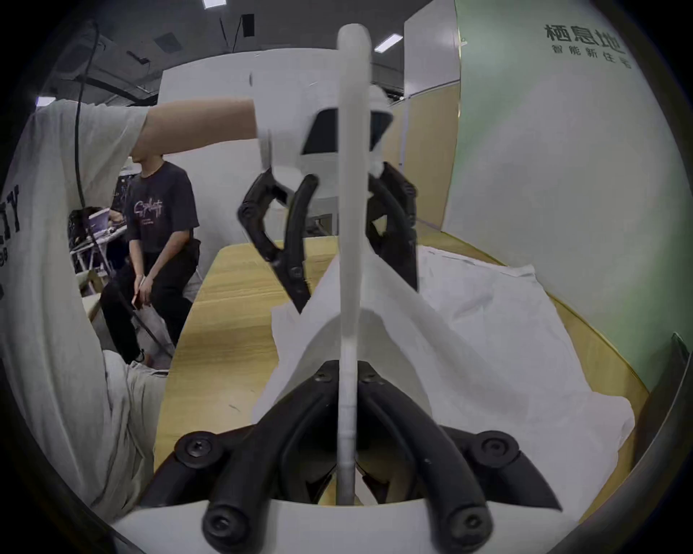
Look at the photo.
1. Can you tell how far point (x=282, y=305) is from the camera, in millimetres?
around 309 mm
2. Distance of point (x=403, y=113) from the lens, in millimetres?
around 872 mm
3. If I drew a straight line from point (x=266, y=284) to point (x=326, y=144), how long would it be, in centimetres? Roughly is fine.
around 31 cm
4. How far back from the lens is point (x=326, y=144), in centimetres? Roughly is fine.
around 10 cm
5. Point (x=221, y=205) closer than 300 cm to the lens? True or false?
true
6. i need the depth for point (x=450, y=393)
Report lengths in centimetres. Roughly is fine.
around 18 cm
